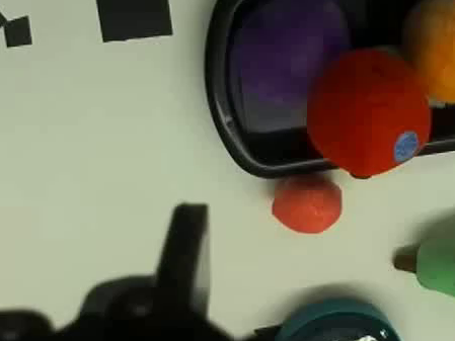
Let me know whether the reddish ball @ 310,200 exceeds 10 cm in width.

no

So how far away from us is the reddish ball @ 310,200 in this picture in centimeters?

~56 cm

